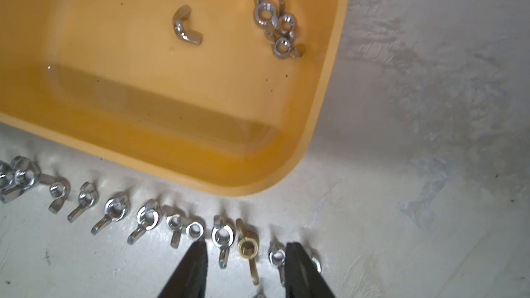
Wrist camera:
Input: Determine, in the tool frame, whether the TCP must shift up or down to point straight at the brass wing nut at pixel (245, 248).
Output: Down
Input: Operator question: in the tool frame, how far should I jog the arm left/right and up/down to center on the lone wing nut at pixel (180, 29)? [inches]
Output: Left 2.3 in, up 2.6 in
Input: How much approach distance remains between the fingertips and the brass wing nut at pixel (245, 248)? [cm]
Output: 7.4 cm
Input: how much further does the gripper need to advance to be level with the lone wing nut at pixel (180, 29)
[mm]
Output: 157 mm
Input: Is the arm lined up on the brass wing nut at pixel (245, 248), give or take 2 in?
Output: Nope
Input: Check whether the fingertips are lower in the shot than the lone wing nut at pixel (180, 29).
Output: Yep
